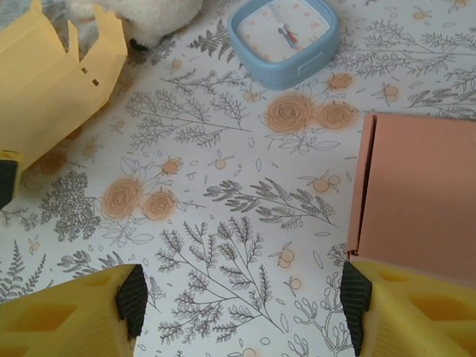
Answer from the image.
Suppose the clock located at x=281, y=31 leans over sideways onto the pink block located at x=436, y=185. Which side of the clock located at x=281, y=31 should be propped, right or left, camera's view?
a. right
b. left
a
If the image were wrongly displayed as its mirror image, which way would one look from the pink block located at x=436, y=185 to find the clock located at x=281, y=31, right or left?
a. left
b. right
b
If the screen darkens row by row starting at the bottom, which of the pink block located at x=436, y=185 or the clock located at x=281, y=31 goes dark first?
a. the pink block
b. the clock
a
